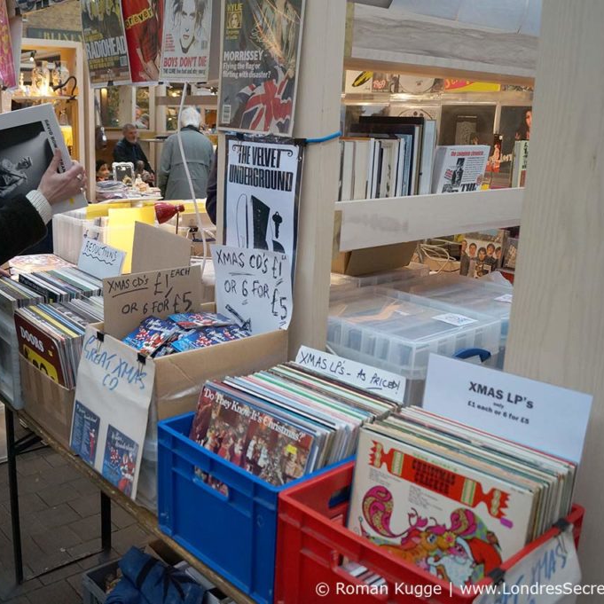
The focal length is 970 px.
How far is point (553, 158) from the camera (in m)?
1.676
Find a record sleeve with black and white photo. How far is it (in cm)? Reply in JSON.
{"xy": [11, 154], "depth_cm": 238.3}
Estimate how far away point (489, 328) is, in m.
2.351
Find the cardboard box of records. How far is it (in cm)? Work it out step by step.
Location: (129, 315)
Edge pixels: (23, 400), (214, 304)
Size in the image = sqrt((214 - 23)^2 + (400 - 304)^2) = 214 px
True size: about 48.7 cm
Distance = focal length * true size / size in the image = 970 * 48.7 / 214 = 220.7 cm
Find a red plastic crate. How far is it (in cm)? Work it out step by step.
Location: (332, 541)
Edge pixels: (278, 541), (577, 544)
Size in the image = sqrt((577 - 278)^2 + (544 - 541)^2) = 299 px
True size: about 48.8 cm
Distance = focal length * true size / size in the image = 970 * 48.8 / 299 = 158.3 cm
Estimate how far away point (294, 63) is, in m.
2.031
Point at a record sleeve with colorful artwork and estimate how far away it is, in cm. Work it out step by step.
Location: (435, 511)
Edge pixels: (356, 476), (521, 546)
Size in the image = sqrt((521 - 356)^2 + (546 - 476)^2) = 179 px
True size: about 29.1 cm
Distance = focal length * true size / size in the image = 970 * 29.1 / 179 = 157.7 cm
